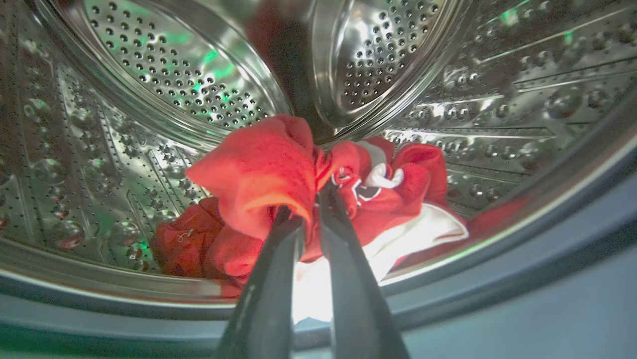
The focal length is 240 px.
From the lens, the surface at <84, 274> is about 6in away.
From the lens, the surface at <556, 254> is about 5in away.
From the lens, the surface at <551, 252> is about 5in away.
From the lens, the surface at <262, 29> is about 13in away.
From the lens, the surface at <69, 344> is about 5in away.
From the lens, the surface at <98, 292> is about 6in away.
